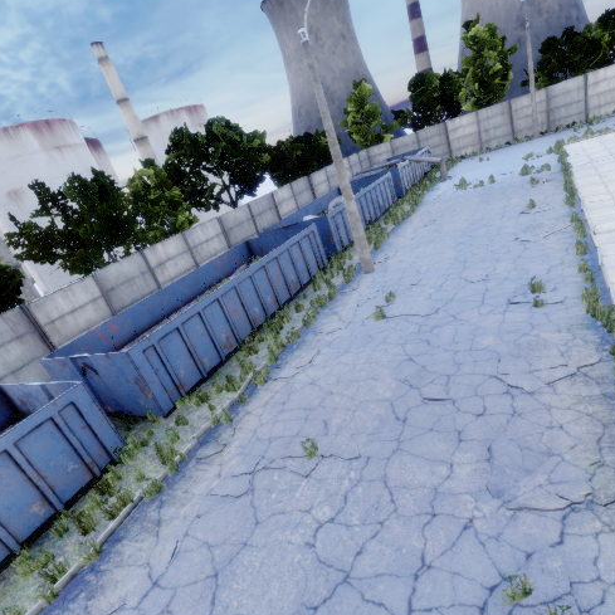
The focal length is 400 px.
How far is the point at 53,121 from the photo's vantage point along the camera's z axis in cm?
4753

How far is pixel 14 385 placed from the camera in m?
11.2

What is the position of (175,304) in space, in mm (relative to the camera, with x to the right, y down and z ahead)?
(-5594, -37, 17407)

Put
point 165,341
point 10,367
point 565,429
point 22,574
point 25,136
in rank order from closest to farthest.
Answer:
point 565,429 < point 22,574 < point 165,341 < point 10,367 < point 25,136

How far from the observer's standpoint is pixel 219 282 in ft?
65.1

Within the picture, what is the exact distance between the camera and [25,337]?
49.1 ft

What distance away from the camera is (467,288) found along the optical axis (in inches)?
501

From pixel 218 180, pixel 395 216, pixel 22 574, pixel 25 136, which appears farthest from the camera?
pixel 218 180

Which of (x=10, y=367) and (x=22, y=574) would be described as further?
(x=10, y=367)

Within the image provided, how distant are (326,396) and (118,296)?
1263cm

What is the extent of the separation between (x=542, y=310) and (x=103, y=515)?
11294mm

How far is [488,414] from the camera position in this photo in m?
7.27

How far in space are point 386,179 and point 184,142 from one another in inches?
573

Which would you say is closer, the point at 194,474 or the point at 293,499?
the point at 293,499

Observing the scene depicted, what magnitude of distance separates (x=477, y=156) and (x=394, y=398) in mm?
37654

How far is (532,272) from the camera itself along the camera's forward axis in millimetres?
12233

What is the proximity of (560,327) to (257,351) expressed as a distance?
8.70 meters

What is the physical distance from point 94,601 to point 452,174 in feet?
119

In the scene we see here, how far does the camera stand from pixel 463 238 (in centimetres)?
1761

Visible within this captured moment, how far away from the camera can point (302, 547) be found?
5.95 m

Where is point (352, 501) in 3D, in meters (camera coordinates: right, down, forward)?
(0.76, 3.26, 6.45)

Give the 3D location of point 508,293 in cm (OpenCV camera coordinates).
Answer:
(580, -36, 1147)

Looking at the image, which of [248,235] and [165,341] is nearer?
[165,341]
